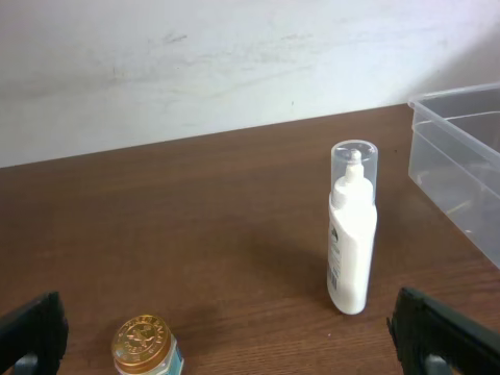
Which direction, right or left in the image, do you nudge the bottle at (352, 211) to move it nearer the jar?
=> left
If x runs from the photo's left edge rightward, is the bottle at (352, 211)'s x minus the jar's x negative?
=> no
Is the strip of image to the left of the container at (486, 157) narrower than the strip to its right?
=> no
